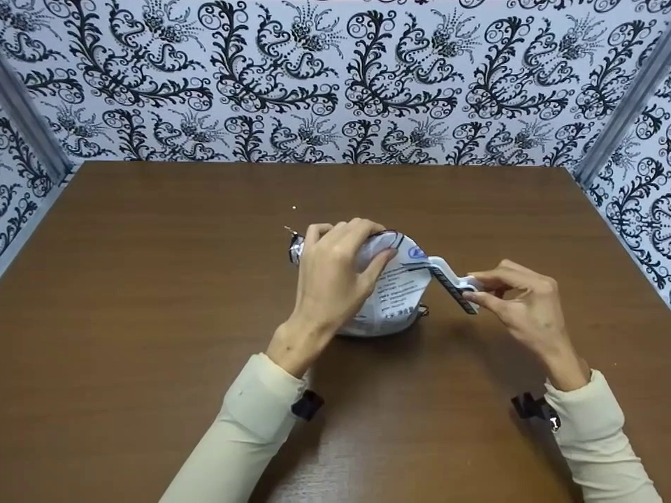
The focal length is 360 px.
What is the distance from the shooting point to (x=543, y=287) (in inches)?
16.07

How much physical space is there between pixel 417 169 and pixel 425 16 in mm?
316

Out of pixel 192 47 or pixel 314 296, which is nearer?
pixel 314 296

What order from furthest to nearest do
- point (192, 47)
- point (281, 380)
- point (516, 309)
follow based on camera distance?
point (192, 47), point (516, 309), point (281, 380)

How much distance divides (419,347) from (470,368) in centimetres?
7.8

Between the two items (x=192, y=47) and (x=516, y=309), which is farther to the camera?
(x=192, y=47)

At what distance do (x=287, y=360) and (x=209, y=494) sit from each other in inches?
5.16

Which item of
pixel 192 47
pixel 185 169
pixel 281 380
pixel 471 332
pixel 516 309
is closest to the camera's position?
pixel 281 380

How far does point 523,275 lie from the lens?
0.426 metres

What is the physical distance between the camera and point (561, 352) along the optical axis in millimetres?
398

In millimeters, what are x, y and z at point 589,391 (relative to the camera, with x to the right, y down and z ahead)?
(270, 149, 374)

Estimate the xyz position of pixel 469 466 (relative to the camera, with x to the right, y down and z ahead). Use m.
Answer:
(0.163, 0.263, 0.439)

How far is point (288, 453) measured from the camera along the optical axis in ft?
1.435

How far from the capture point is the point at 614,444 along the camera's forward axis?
36.4 cm

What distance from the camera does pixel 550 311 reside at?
404 millimetres

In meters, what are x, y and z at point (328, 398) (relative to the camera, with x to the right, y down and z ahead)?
(-0.009, 0.196, 0.489)

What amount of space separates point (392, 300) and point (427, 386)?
0.486 ft

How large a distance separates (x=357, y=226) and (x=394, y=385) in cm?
24.7

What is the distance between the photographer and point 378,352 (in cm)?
53.1

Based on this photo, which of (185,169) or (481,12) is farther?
(185,169)

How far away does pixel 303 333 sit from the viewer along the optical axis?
1.203 feet

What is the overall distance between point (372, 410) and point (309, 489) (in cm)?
11.6

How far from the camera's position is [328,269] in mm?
371
